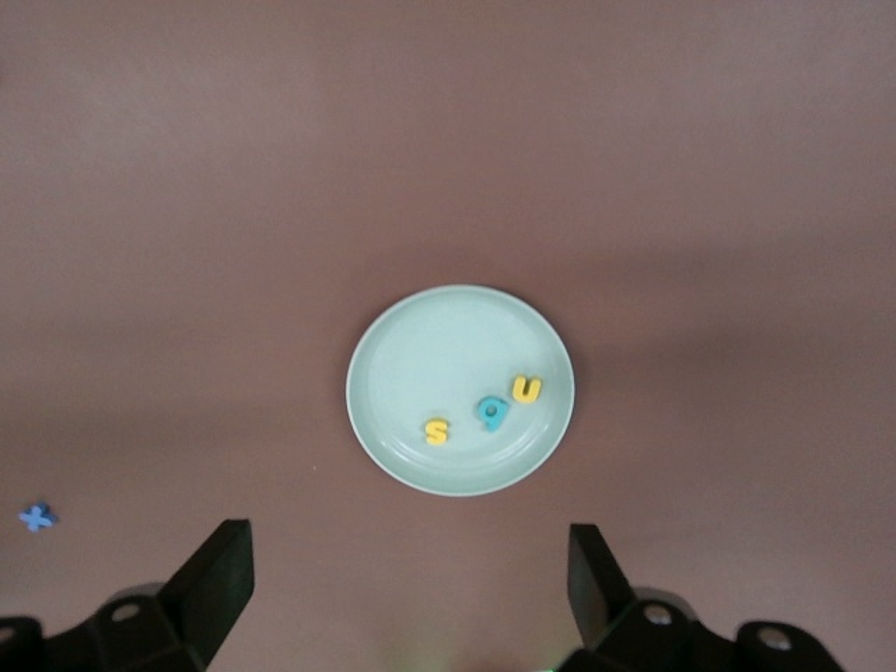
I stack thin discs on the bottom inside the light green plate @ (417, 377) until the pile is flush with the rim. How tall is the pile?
About 0.02m
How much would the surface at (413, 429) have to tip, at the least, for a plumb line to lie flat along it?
About 86 deg
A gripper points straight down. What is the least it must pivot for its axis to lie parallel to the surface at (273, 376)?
About 90 deg
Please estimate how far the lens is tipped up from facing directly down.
About 18 deg
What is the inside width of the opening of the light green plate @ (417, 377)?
About 0.19m
